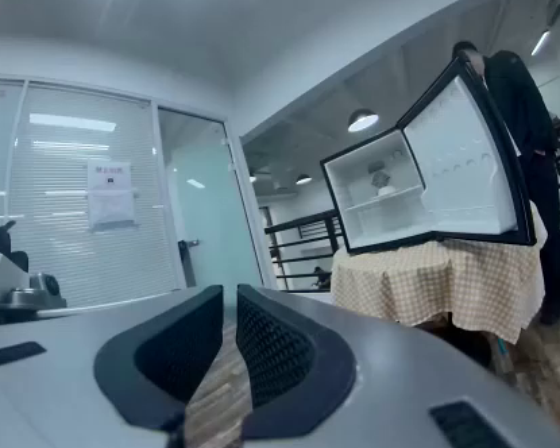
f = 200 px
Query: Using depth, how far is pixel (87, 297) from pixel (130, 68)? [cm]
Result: Going straight from pixel (87, 297) to pixel (130, 68) covers 207.3 centimeters.
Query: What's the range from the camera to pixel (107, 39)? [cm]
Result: From where the picture was taken, pixel (107, 39) is about 105.9 centimeters away.
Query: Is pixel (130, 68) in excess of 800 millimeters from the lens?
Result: yes
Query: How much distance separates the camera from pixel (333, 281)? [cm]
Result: Seen from the camera, pixel (333, 281) lies at a depth of 99.8 centimeters.
